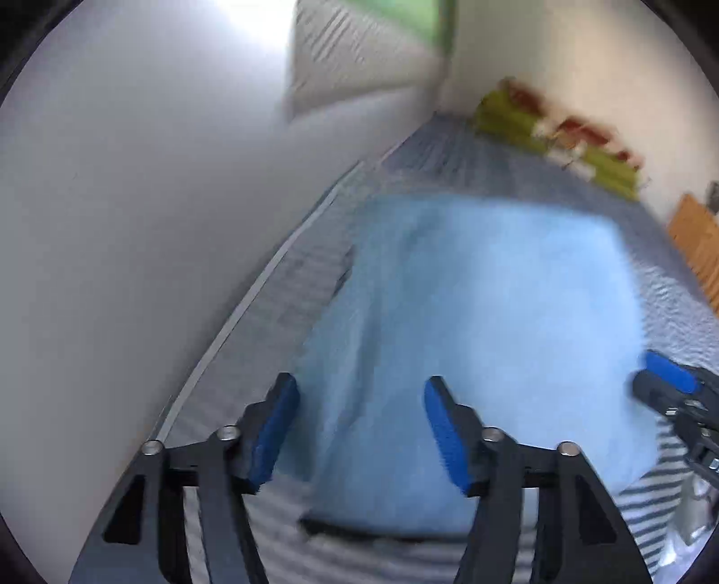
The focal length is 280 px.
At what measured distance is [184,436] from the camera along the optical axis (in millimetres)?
248

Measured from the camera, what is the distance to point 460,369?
142mm

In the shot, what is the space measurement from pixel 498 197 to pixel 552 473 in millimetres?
682

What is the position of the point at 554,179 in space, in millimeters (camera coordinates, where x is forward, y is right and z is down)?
(769, 729, -466)

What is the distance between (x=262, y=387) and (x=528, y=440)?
27.8 centimetres

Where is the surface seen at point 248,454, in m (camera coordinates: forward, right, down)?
(0.063, -0.030, 0.041)

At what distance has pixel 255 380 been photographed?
0.30 m

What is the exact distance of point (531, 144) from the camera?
95.0cm

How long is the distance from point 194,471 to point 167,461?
0.01 meters

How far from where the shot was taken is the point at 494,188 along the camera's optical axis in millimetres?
620

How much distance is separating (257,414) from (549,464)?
92 millimetres

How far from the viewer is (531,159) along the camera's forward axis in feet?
2.90

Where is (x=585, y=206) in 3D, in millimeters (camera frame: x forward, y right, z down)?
(652, 752, -324)

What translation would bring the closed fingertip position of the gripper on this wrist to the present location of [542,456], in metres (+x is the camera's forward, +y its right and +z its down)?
(-0.071, 0.054, 0.010)

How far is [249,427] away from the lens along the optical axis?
74mm

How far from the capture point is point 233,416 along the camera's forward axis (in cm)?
27.8

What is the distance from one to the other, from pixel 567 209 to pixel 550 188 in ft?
0.43

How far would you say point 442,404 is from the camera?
9.0 cm

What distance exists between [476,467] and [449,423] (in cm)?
2.2
